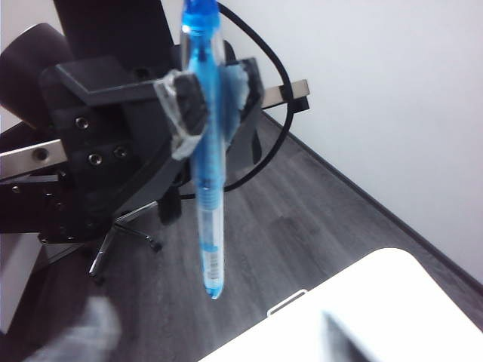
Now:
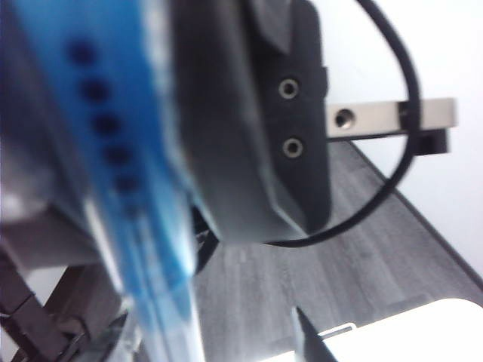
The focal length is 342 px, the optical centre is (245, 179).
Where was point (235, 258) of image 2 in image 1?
[194, 259]
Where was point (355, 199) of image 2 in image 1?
[298, 182]
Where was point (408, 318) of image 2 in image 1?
[349, 272]
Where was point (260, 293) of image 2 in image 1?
[224, 287]
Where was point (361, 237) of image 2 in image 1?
[308, 215]
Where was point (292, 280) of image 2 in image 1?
[252, 269]
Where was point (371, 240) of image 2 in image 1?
[317, 216]
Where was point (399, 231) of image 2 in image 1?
[340, 203]
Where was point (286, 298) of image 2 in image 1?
[249, 286]
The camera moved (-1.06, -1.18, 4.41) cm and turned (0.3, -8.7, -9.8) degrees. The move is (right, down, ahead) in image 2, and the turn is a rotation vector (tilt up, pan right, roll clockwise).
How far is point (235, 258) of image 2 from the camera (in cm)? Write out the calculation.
Match in image 1: (194, 259)
Lens distortion: small
Corrected for the turn = (194, 259) rotated by (-0.3, 8.7, 9.8) degrees = (233, 254)
Shift in y = 254 - 258 = -4 px, too small to triangulate
Depth ≈ 205.1 cm
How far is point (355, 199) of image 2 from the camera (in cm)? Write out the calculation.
Match in image 1: (298, 182)
Lens distortion: small
Corrected for the turn = (298, 182) rotated by (-0.3, 8.7, 9.8) degrees = (351, 198)
Shift in x = 351 - 355 = -4 px, too small to triangulate
Depth ≈ 207.6 cm
